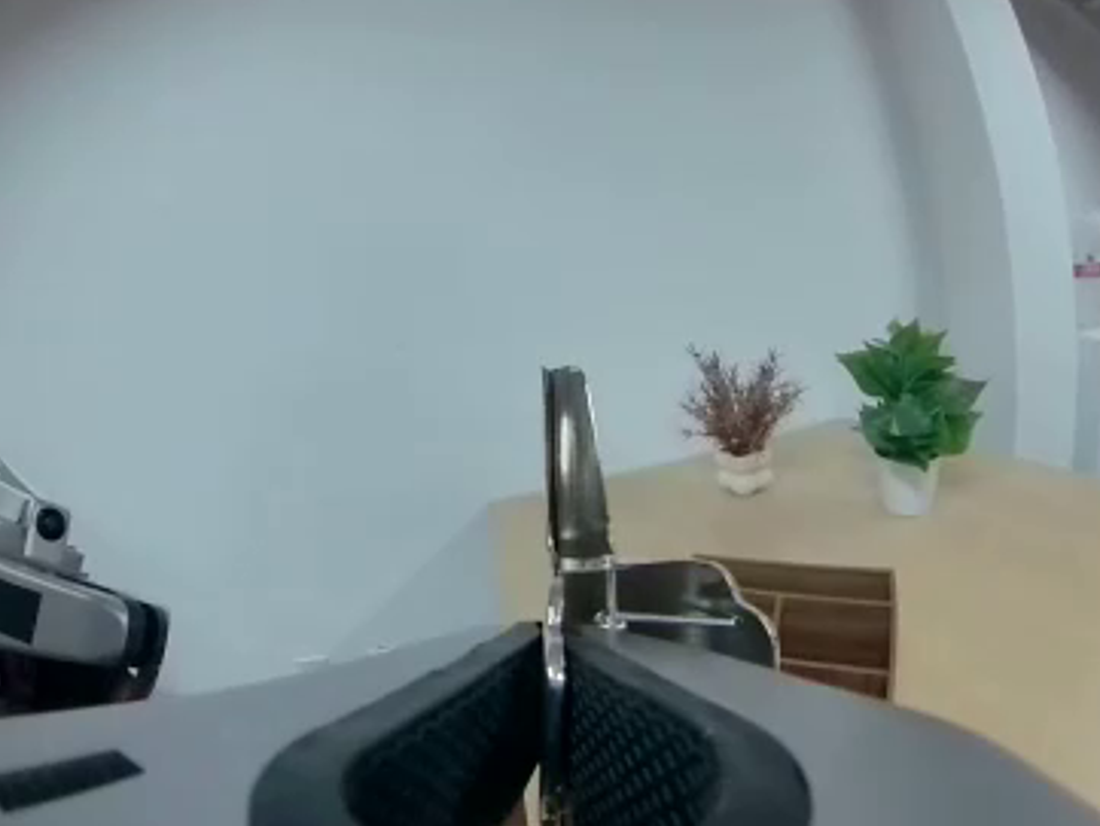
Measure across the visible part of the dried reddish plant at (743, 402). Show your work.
True size ~ 19.6 cm
Opposite edges: (687, 398), (794, 406)
Size in pixels = sqrt((794 - 687)**2 + (406 - 398)**2) = 107 px
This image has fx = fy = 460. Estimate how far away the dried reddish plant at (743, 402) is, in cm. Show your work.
Depth = focal length * true size / size in pixels = 460 * 19.6 / 107 = 84.3 cm
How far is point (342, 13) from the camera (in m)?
0.831
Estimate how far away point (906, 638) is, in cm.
37.3
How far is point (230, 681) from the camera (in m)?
0.960
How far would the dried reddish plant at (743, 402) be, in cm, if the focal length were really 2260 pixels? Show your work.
Depth = focal length * true size / size in pixels = 2260 * 19.6 / 107 = 414.0 cm
